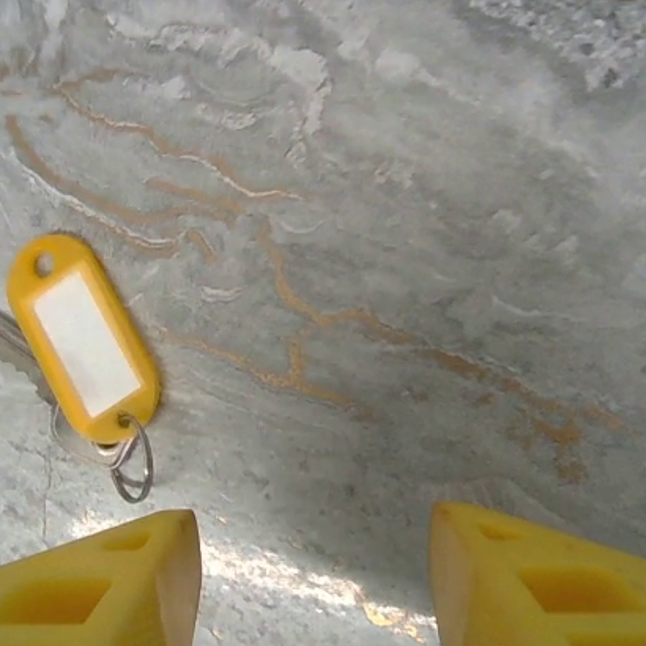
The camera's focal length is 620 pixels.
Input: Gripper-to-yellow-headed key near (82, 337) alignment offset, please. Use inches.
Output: Left: 1.9 inches; up: 0.4 inches.
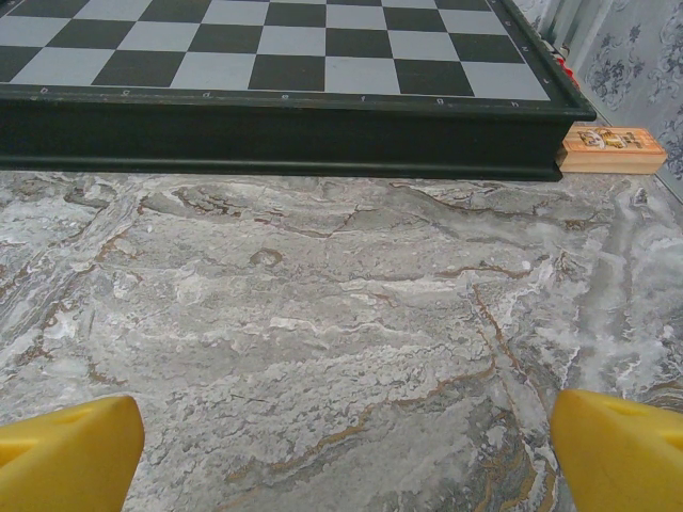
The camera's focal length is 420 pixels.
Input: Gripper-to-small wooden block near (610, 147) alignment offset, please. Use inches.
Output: Right: 6.1 inches; up: 1.1 inches.
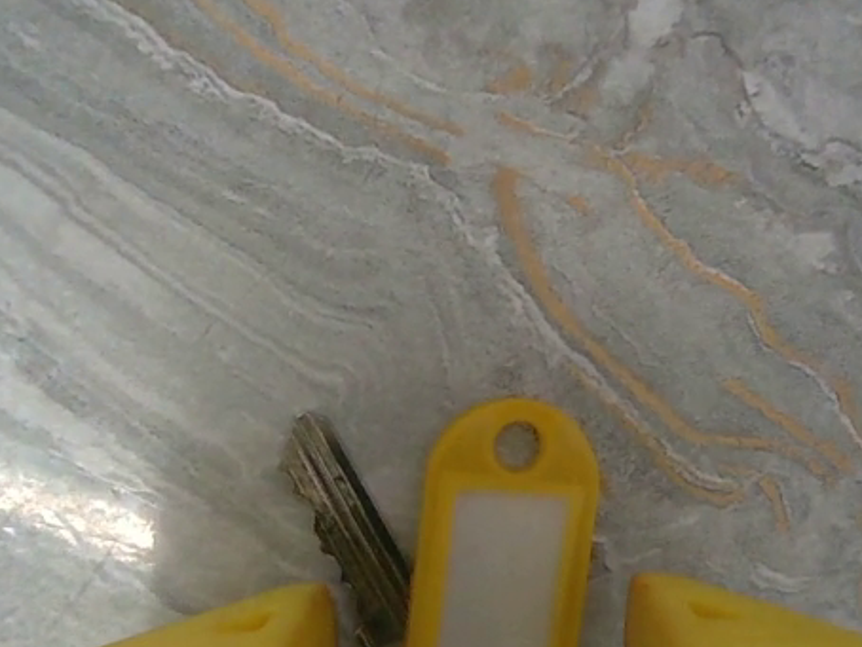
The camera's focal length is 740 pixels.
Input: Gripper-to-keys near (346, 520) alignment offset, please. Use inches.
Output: Left: 0.7 inches; up: 0.5 inches.
